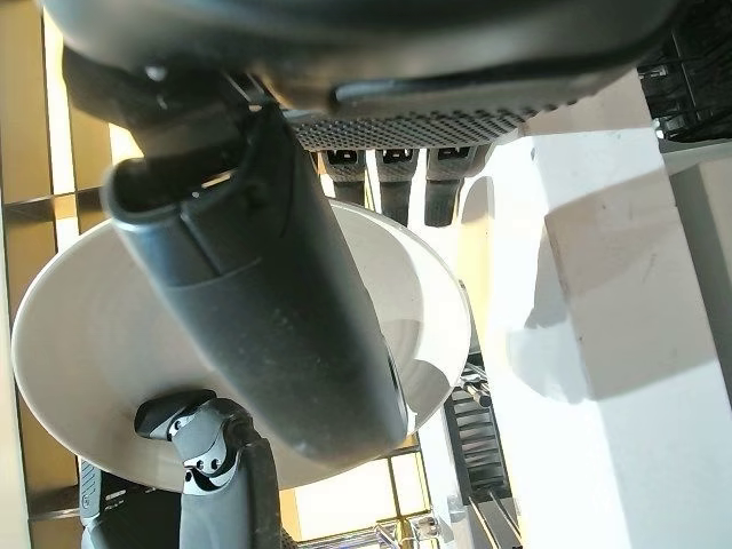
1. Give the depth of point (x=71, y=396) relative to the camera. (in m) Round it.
0.15 meters
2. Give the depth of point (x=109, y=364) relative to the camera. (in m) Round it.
0.16 meters
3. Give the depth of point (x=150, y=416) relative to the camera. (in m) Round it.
0.18 meters
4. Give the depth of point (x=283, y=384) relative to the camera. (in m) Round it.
0.07 meters
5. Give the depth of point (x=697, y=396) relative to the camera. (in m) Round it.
0.11 meters
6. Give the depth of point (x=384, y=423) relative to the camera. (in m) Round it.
0.09 meters
